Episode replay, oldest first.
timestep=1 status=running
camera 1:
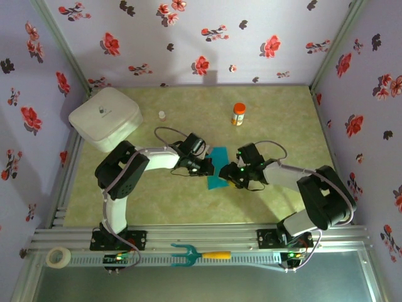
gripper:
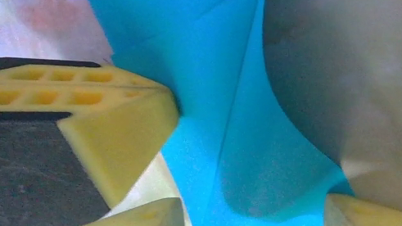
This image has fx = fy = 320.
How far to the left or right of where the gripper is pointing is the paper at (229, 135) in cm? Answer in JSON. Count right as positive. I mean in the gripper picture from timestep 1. {"right_cm": -0.8}
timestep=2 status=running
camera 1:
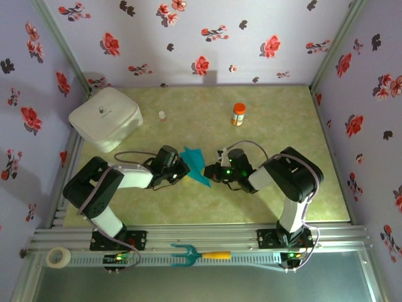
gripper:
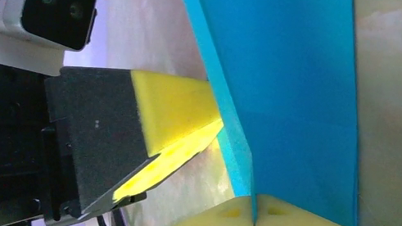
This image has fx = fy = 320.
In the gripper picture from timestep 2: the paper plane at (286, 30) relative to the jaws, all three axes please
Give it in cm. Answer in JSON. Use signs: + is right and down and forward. {"right_cm": 1.0, "down_cm": -4.8, "forward_cm": 2.4}
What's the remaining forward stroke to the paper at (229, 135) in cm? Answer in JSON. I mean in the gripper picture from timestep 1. {"value_cm": 2.1}
